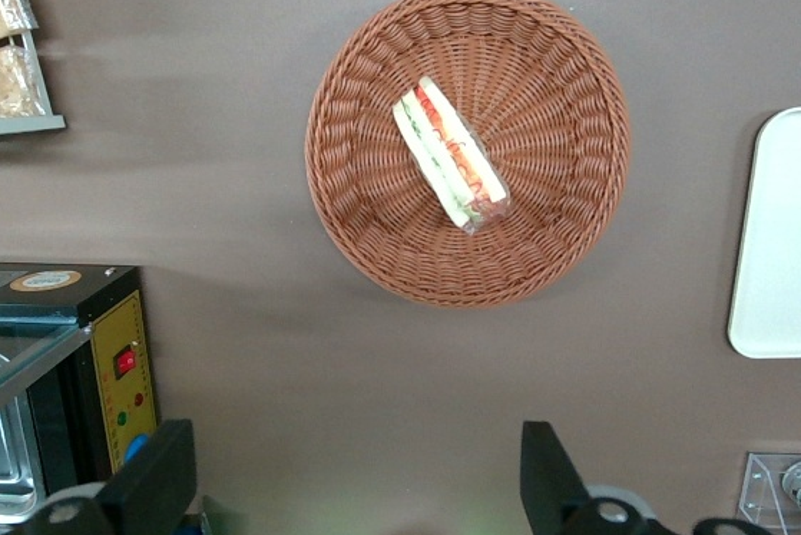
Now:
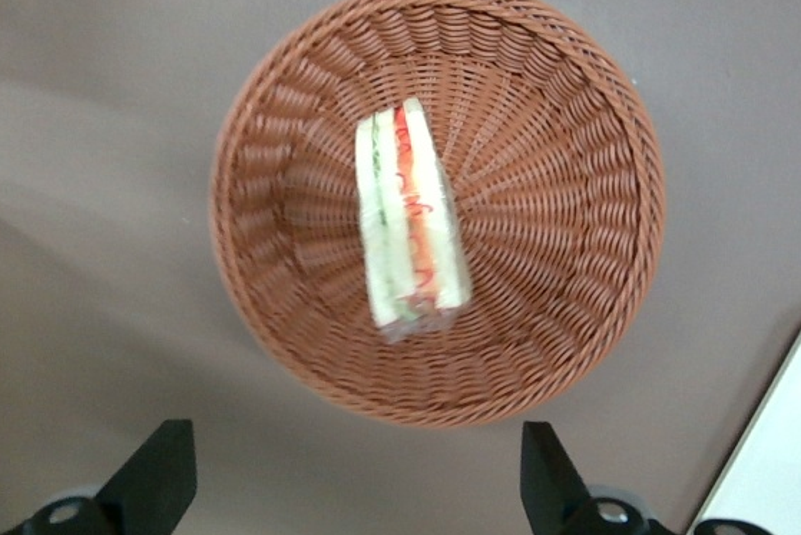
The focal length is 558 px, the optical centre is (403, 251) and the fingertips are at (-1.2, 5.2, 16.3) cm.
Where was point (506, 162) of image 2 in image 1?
[502, 97]
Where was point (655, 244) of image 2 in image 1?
[623, 114]
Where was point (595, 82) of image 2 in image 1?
[543, 21]
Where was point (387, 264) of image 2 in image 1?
[449, 188]
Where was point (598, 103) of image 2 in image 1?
[550, 34]
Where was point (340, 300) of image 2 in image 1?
[420, 237]
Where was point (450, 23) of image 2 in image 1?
[432, 18]
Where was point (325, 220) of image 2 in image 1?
[391, 184]
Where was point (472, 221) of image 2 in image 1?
[492, 147]
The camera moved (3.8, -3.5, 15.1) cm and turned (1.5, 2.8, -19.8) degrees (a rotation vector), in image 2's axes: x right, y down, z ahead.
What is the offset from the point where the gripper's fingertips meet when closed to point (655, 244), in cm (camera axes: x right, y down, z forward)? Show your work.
Same point in image 1: (623, 114)
Lens distortion: small
Corrected for the turn = (623, 114) rotated by (-1.5, -2.8, 19.8) degrees = (622, 207)
Parallax in y = 207 - 244 = -37 px
Pixels from centre = 207 - 251 = -44 px
Depth = (focal length · move down - pixels from centre · move ahead) / parallax = (558 · (-3.5) - (-44) · 15.1) / (-37) = (-1953 - (-664.4)) / (-37) = -1288.6 / (-37) = 34.8 cm
Right of the camera = (x - centre x) · depth / focal length = (655 - 403) · 34.8 / 558 = 15.7 cm
Down from the camera = (y - centre y) · depth / focal length = (244 - 251) · 34.8 / 558 = -0.4 cm
From the fingertips = (right, down, depth) - fingertips = (15.7, -0.4, 34.8) - (-1.2, 5.2, 16.3) = (16.9, -5.6, 18.5) cm
Between the fingers? no
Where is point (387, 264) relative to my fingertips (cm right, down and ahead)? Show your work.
Same point in image 1: (449, 188)
Lens distortion: small
Corrected for the turn = (449, 188) rotated by (-1.5, -2.8, 19.8) degrees = (438, 217)
Parallax in x = 438 - 387 = 51 px
Pixels from centre = 438 - 403 = 35 px
Depth = (focal length · move right - pixels from centre · move ahead) / parallax = (558 · 3.8 - 35 · 15.1) / 51 = (2120.4 - 528.5) / 51 = 1591.9 / 51 = 31.2 cm
Right of the camera = (x - centre x) · depth / focal length = (387 - 403) · 31.2 / 558 = -0.9 cm
Down from the camera = (y - centre y) · depth / focal length = (264 - 251) · 31.2 / 558 = 0.7 cm
From the fingertips = (right, down, depth) - fingertips = (-0.9, 0.7, 31.2) - (-1.2, 5.2, 16.3) = (0.3, -4.5, 14.9) cm
Between the fingers? no
